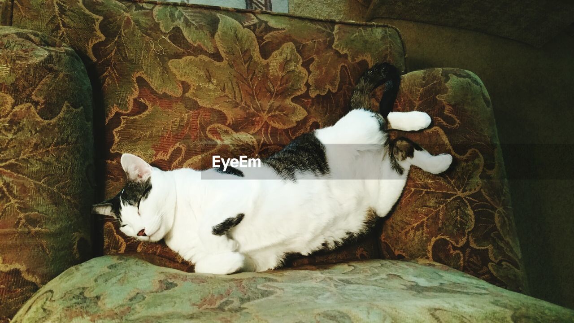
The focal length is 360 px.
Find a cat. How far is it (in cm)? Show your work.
Position in the image: (279, 189)
Endpoints: (127, 235), (448, 154)
Size in pixels = √((448 − 127)² + (235 − 154)²) = 331 px
Actual size ≈ 57.0 cm
Distance = focal length × actual size / size in pixels = 360 × 57.0 / 331 = 62.0 cm
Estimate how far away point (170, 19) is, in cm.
66.4
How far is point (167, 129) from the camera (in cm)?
65.0
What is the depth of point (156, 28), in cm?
65.5
